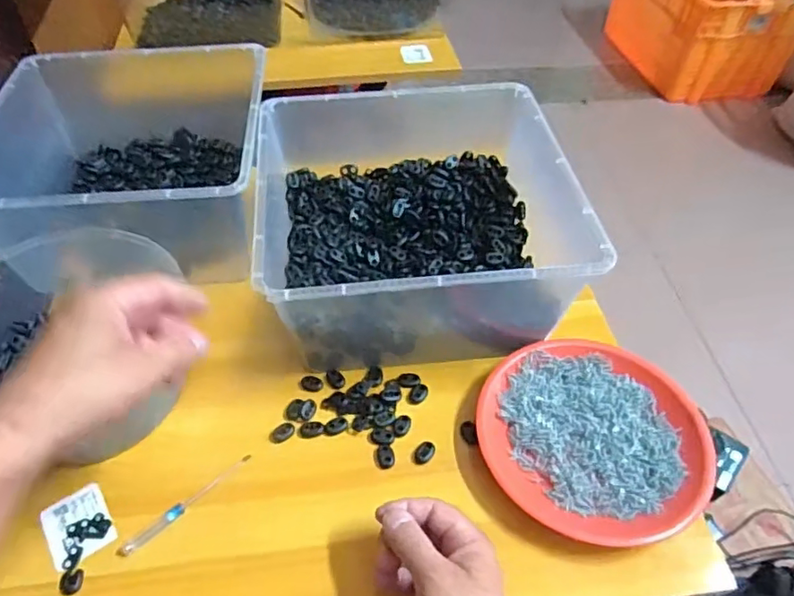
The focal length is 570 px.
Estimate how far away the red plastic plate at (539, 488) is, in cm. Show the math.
Opposite edges: (477, 443), (714, 443)
Actual span across the view ≈ 20.9 cm
Span in pixels = 714 - 477 = 237 px
Depth = focal length * actual span / span in pixels = 570 * 20.9 / 237 = 50.3 cm
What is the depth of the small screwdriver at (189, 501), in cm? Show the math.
Opposite edges: (119, 556), (249, 455)
Actual span across the view ≈ 13.8 cm
Span in pixels = sqrt((249 - 119)^2 + (556 - 455)^2) = 165 px
Depth = focal length * actual span / span in pixels = 570 * 13.8 / 165 = 47.7 cm
